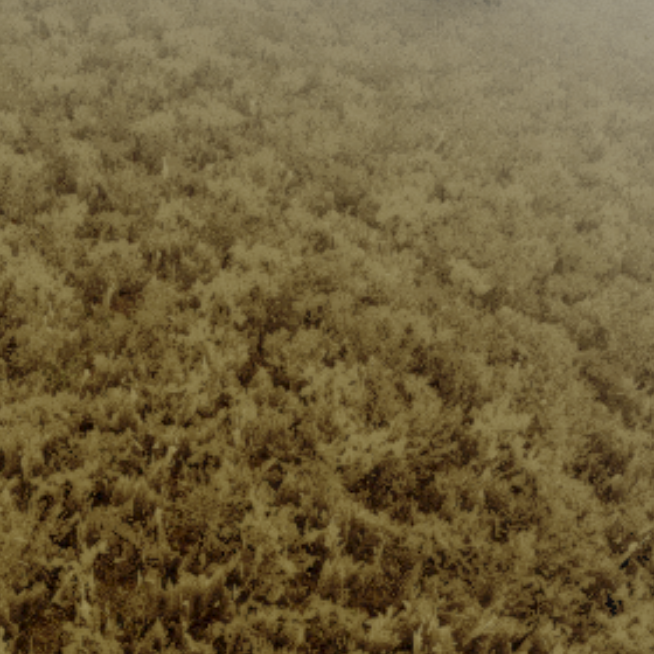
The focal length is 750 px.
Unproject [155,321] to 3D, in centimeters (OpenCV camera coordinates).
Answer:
(-141, -7, 595)

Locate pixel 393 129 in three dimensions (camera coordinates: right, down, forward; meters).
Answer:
(0.93, -2.94, 10.93)

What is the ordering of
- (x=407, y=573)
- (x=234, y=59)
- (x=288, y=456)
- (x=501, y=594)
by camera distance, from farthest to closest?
(x=234, y=59) → (x=288, y=456) → (x=407, y=573) → (x=501, y=594)

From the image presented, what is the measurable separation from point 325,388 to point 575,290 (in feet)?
11.8

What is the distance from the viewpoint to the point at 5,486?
15.1ft

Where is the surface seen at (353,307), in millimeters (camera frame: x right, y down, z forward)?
(209, -228, 7167)

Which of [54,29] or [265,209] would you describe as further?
[54,29]

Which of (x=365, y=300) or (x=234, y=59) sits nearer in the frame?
(x=365, y=300)

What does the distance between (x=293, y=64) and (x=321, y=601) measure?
8976 mm

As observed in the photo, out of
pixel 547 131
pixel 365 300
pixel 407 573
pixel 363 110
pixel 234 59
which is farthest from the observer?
pixel 547 131

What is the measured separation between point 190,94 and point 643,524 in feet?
25.3

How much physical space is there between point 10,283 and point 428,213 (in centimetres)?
454

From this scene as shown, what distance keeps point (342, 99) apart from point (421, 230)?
10.9 feet

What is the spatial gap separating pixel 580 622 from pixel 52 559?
11.6 ft

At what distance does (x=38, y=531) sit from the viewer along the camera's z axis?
4.53 meters

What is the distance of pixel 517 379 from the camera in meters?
6.86

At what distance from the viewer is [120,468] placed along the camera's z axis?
536cm

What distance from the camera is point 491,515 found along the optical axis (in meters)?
5.77

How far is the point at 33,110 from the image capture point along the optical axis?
351 inches

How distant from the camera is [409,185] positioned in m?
9.03

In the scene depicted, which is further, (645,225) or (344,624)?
(645,225)

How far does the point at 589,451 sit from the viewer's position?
22.3 ft

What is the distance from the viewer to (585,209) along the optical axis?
32.4ft
